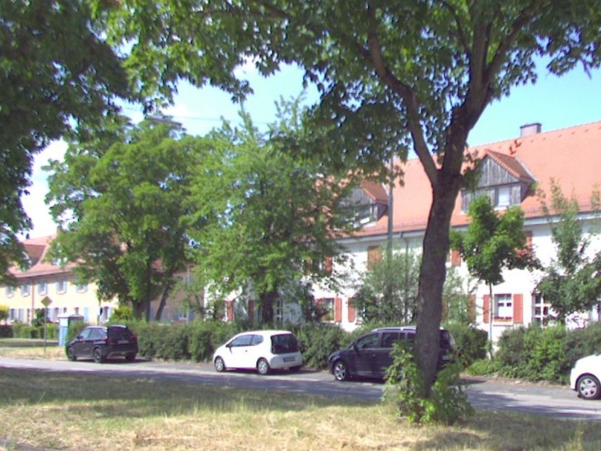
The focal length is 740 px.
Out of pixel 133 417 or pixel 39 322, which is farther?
pixel 39 322

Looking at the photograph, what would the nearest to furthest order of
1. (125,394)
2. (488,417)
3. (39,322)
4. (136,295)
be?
(488,417)
(125,394)
(136,295)
(39,322)

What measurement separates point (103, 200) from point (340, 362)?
73.6ft

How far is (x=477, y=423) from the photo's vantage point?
9094 mm

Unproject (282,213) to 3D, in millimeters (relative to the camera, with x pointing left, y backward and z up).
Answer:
(648, -28482, 391)

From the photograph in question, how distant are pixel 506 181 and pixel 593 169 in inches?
158

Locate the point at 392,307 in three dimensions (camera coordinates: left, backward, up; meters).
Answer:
(-3.34, -26.52, -2.88)

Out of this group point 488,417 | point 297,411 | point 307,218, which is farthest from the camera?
point 307,218

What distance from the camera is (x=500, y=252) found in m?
22.0

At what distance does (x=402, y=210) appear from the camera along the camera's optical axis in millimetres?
41609

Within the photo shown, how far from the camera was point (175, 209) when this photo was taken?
3842 cm

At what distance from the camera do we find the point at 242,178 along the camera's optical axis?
28.5 meters

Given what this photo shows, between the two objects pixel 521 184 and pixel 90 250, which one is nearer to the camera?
pixel 521 184

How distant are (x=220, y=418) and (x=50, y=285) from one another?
70442mm

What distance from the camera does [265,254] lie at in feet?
92.1

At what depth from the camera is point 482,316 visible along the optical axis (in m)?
25.7

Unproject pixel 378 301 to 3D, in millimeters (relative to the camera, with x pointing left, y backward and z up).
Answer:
(-2912, -27107, -2707)

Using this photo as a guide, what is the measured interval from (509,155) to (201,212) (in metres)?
16.1

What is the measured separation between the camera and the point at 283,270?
2783 cm

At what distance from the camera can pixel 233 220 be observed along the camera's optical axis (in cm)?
2918

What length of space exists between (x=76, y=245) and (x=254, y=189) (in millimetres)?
15759

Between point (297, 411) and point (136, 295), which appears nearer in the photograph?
point (297, 411)

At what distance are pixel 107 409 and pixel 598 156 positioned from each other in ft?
94.8
